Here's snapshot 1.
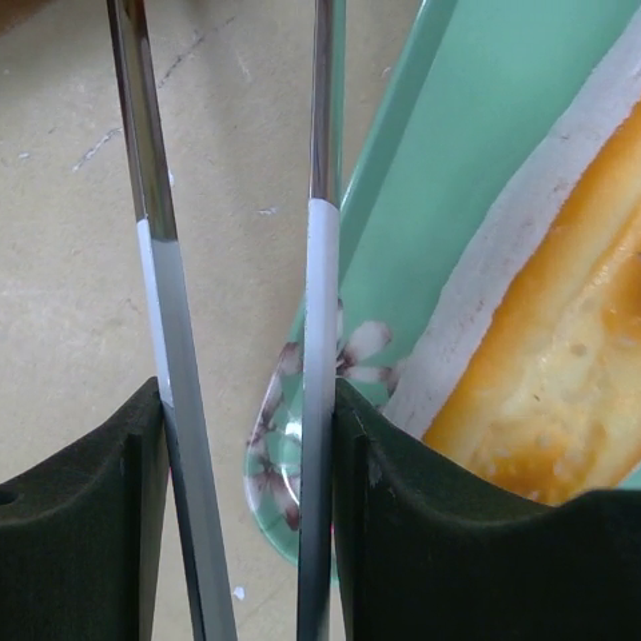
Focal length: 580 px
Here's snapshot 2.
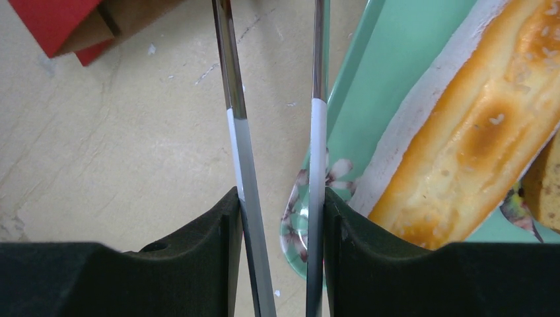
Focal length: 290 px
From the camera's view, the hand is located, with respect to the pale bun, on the left.
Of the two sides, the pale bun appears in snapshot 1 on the right.
